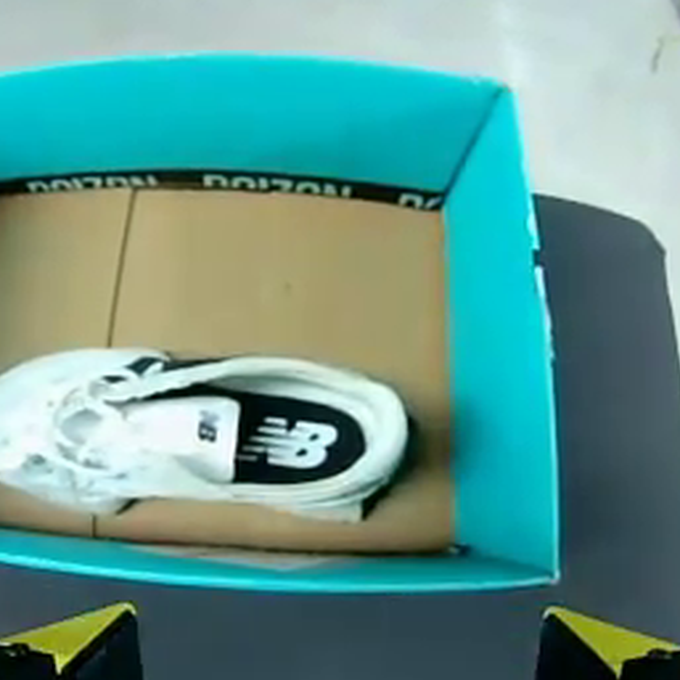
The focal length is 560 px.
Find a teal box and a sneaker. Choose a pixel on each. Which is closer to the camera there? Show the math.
Teal box: at (429, 138), depth ≈ 34.4 cm
Sneaker: at (101, 429), depth ≈ 29.6 cm
Depths: 29.6 < 34.4
Answer: sneaker
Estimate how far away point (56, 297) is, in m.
0.384
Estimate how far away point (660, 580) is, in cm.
40.8
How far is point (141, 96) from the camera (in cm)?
29.5
